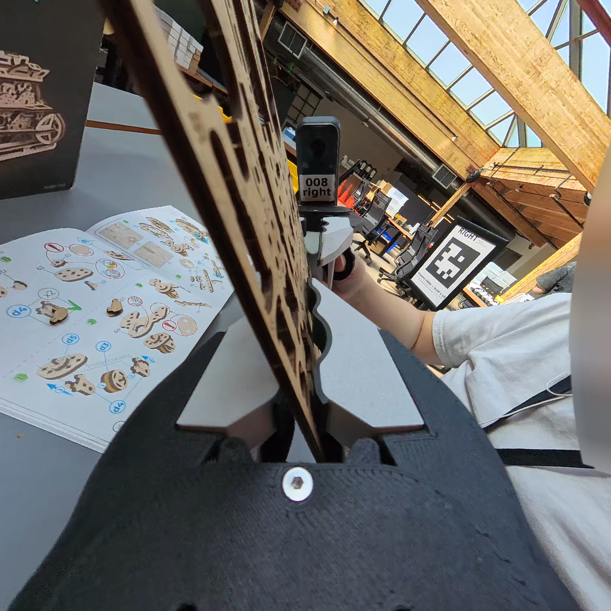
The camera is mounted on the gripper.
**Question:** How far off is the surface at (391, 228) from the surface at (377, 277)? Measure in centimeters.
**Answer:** 139.7

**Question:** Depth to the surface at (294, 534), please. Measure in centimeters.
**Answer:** 4.4

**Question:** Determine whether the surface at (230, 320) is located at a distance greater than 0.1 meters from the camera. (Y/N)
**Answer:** Y.

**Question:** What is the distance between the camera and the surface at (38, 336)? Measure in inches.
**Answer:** 6.1

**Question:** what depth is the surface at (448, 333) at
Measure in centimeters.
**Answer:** 41.4

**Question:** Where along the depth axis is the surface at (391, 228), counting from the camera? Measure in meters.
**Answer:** 4.935

